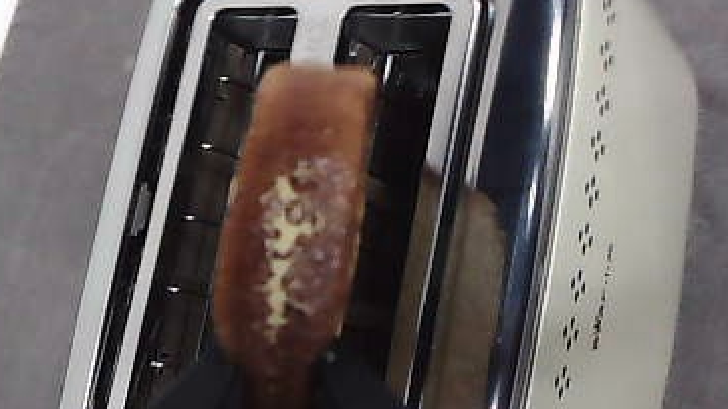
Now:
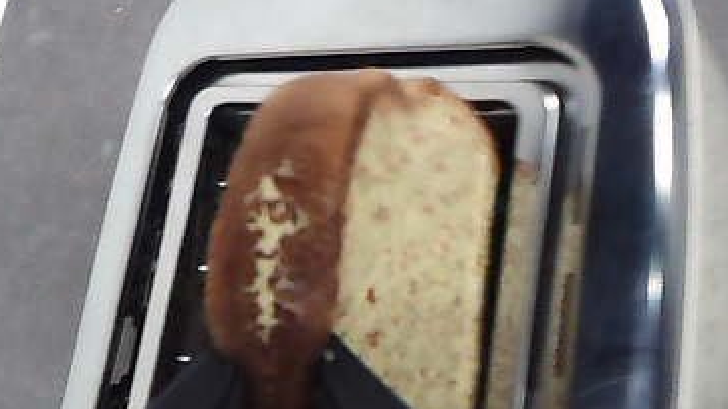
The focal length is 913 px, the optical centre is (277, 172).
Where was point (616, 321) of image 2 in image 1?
[512, 172]
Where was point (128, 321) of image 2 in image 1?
[143, 188]
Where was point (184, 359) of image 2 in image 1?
[189, 218]
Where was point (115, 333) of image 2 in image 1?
[134, 196]
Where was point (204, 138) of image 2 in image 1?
[208, 39]
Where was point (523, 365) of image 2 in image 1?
[443, 207]
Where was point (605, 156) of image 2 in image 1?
[514, 48]
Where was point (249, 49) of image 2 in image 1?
out of view
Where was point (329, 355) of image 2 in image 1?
on the gripper
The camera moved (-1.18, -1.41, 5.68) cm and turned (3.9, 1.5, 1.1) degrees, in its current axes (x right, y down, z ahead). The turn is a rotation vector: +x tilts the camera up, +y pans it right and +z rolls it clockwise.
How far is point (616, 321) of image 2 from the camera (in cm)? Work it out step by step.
In image 1: (512, 172)
Lens distortion: small
Corrected for the turn = (512, 172) rotated by (-3.9, -1.5, -1.1) degrees = (488, 230)
Disparity in x = 488 - 616 = -128 px
Pixels from centre = 488 - 277 = 211 px
Depth = (focal length * move right - pixels from centre * move ahead) / disparity = (913 * (-1.18) - 211 * 5.68) / (-128) = (-1077.34 - 1198.48) / (-128) = -2275.82 / (-128) = 17.8 cm
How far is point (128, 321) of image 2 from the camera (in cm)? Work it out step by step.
In image 1: (143, 188)
Lens distortion: small
Corrected for the turn = (143, 188) rotated by (-3.9, -1.5, -1.1) degrees = (119, 253)
Disparity in y = 253 - 321 = -68 px
Pixels from centre = 253 - 172 = 81 px
Depth = (focal length * move down - pixels from centre * move ahead) / disparity = (913 * (-1.41) - 81 * 5.68) / (-68) = (-1287.33 - 460.08) / (-68) = -1747.41 / (-68) = 25.7 cm
